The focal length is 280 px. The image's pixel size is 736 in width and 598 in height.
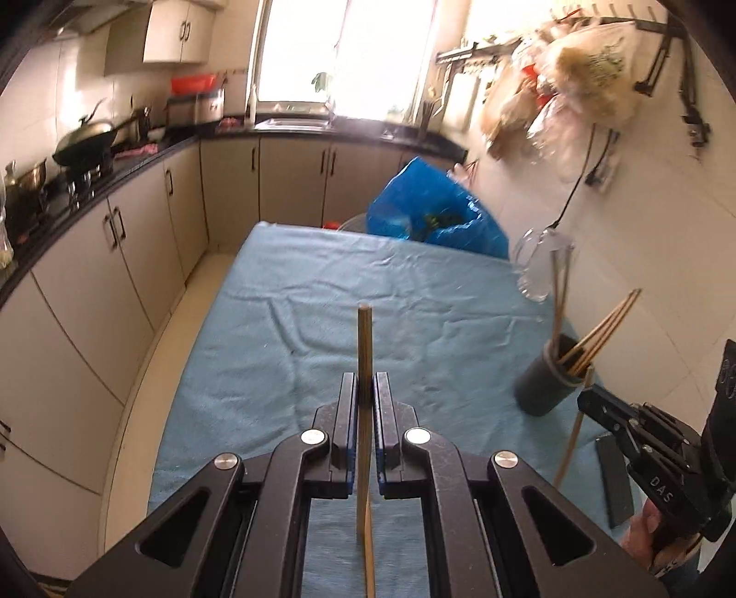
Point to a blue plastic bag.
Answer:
[428, 212]

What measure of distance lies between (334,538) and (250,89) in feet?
7.062

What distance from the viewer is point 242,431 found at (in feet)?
0.854

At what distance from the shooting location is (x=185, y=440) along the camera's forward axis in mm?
232

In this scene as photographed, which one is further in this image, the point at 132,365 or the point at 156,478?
the point at 132,365

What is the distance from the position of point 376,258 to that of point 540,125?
60.6cm

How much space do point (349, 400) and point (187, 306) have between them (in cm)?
151.9

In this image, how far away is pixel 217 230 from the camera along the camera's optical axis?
5.013 ft

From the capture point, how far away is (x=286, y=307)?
1.336 feet

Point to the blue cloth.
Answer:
(322,322)

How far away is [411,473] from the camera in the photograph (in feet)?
0.222

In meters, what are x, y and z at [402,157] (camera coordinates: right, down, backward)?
(0.192, -0.782, -1.306)

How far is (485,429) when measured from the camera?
31.3cm

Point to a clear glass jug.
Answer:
[536, 265]

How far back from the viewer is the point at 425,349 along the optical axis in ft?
1.300

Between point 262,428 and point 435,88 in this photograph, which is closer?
point 262,428

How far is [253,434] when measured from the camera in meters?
0.262

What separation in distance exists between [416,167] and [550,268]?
47.7cm

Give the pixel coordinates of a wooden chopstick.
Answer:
[365,341]

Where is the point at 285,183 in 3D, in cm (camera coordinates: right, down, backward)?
(-42.9, -66.6, -136.6)

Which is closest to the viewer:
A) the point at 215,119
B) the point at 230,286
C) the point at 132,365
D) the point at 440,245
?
the point at 230,286
